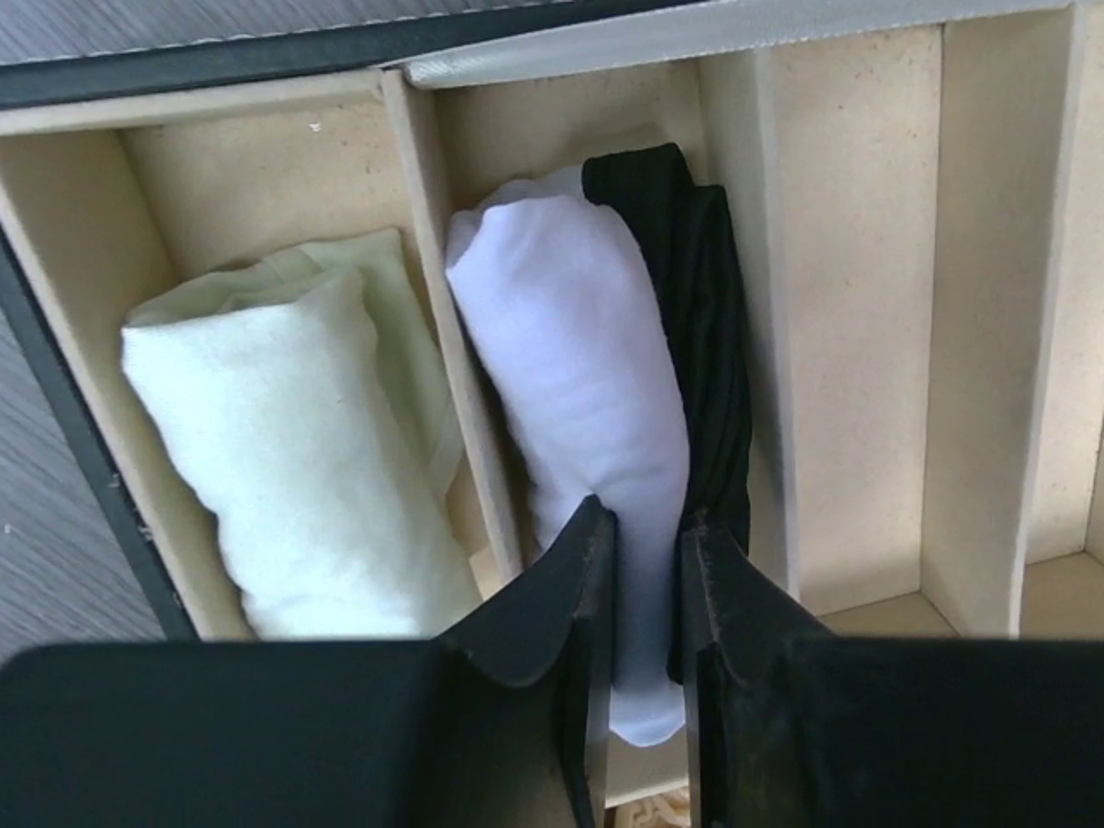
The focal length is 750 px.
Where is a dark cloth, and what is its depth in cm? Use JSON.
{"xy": [677, 214], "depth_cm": 15.0}
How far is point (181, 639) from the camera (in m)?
0.139
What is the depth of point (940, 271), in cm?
18.6
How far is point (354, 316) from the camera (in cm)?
12.9
